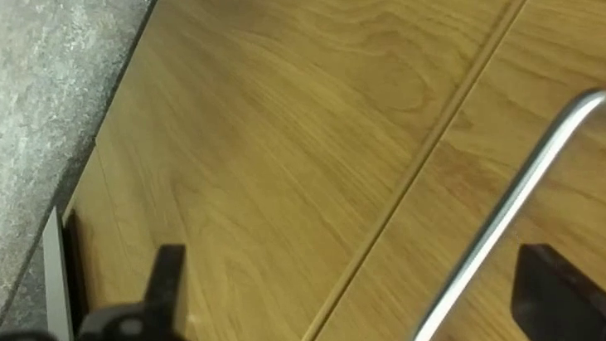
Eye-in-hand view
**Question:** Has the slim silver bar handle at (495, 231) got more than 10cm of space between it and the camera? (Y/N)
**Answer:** Y

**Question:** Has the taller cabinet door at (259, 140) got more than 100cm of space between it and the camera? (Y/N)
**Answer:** N

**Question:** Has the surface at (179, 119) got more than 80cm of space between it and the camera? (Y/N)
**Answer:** N

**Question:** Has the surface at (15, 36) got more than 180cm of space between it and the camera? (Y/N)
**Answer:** N

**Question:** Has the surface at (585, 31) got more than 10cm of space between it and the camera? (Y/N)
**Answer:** Y

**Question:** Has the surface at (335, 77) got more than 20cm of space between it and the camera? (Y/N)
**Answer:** Y

